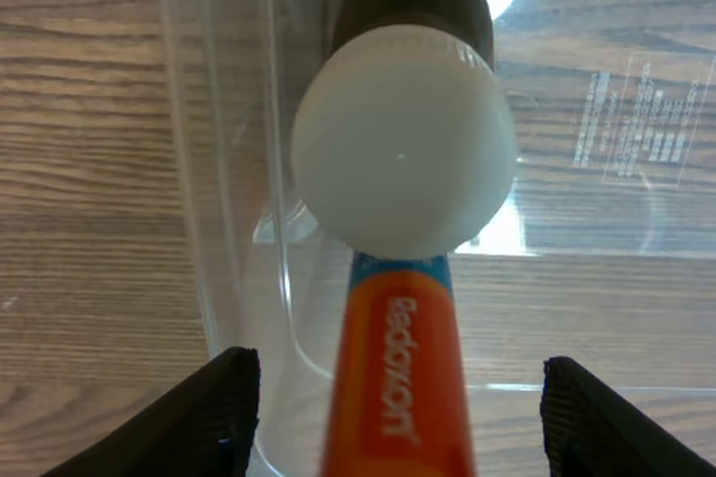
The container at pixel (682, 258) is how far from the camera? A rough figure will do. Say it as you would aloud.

Two hundred seven millimetres

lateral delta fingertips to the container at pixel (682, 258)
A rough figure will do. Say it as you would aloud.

One hundred sixteen millimetres to the right

